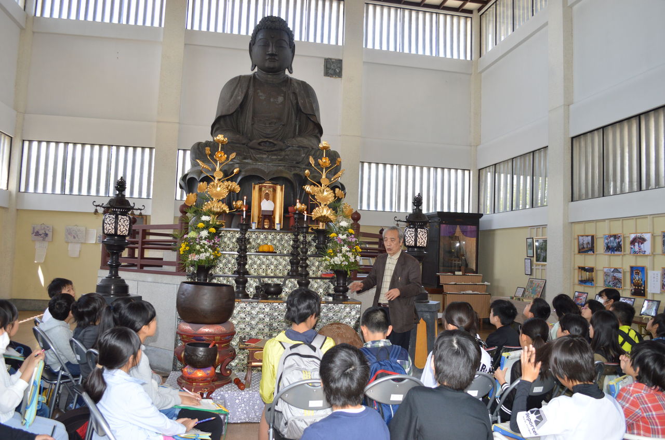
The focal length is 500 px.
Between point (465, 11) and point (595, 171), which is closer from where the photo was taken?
point (595, 171)

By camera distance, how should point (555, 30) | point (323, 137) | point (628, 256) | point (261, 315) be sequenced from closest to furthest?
point (261, 315), point (628, 256), point (555, 30), point (323, 137)

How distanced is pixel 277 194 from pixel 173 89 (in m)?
5.86

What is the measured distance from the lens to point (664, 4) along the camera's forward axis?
7.50m

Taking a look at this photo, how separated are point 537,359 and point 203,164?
542 cm

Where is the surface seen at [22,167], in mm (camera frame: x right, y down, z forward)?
(-6875, -1168, 11125)

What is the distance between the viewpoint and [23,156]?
36.6 feet

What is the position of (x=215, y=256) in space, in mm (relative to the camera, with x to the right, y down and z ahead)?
(-1256, 389, 5410)

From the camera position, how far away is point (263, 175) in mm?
7582

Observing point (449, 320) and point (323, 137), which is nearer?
point (449, 320)

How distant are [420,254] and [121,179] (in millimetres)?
4145

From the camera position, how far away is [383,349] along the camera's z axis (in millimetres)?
2420

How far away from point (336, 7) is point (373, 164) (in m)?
4.09

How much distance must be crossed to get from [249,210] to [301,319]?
4.85 metres

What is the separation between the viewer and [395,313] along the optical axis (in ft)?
14.5

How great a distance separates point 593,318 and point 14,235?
11.6 meters

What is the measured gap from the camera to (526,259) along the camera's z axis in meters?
10.5

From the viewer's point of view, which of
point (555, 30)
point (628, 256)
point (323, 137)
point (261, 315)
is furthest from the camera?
point (323, 137)

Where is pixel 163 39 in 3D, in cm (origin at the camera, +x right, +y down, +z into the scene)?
(-389, -414, 1156)

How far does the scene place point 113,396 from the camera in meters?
1.93

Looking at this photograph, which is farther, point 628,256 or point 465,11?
point 465,11

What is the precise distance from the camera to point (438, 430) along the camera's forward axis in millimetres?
1608

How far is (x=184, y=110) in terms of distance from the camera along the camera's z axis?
1175 cm
